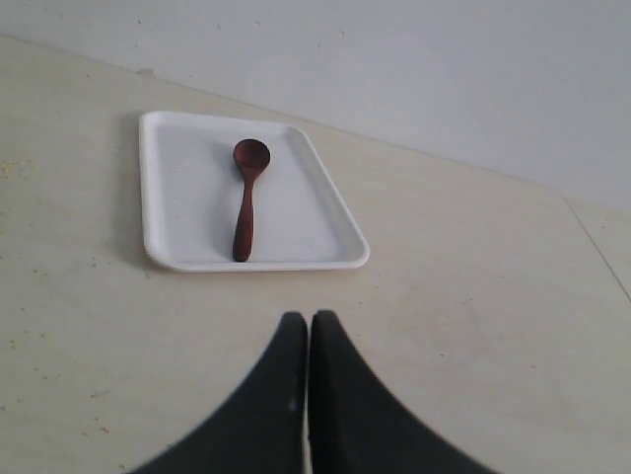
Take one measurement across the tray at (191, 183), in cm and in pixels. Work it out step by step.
Real size: about 19.8 cm
Edges: (142, 191), (337, 191)
Size in the image = 337 - 142 = 195 px
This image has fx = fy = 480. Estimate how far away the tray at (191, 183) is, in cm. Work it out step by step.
Distance = focal length * real size / size in the image = 480 * 19.8 / 195 = 48.7 cm
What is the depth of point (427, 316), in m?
0.415
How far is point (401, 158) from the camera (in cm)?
65.9
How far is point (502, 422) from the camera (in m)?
0.348
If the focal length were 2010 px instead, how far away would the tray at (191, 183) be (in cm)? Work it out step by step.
Distance = focal length * real size / size in the image = 2010 * 19.8 / 195 = 204.1 cm
